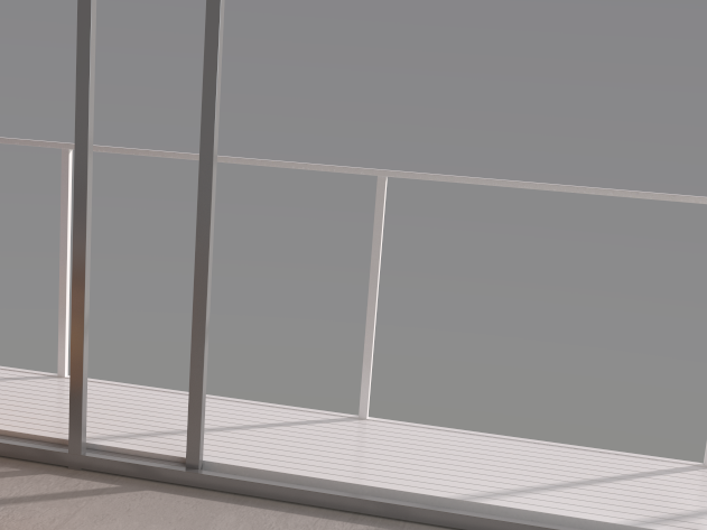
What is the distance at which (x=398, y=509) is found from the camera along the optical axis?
3.22 meters

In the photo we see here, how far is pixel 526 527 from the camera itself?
3.14 metres

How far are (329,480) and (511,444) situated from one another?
861mm

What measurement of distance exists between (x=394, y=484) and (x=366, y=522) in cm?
20

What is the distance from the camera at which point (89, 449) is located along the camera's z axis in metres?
3.49

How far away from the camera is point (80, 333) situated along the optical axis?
3367 millimetres

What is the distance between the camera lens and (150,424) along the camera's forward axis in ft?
12.3

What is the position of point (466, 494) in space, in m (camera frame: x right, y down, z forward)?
(0.38, 0.77, 3.31)

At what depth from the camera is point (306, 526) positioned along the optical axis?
314 cm

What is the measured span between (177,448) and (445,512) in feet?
3.26

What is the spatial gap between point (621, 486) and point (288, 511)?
1.18 meters

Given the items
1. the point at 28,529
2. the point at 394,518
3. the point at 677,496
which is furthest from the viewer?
the point at 677,496

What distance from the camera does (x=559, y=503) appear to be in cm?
329

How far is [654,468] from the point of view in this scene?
3701 millimetres

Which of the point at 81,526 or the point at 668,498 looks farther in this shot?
the point at 668,498

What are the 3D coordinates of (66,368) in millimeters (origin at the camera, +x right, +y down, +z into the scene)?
(-1247, 448, 4277)

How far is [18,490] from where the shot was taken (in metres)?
3.24

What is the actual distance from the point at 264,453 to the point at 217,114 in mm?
1214

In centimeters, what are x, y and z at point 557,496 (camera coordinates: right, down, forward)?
(69, 78, 336)

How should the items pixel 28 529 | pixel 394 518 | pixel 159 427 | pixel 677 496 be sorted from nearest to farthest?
pixel 28 529 → pixel 394 518 → pixel 677 496 → pixel 159 427

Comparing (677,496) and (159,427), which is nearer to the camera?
(677,496)

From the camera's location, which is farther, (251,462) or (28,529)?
(251,462)

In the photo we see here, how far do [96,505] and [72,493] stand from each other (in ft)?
0.44
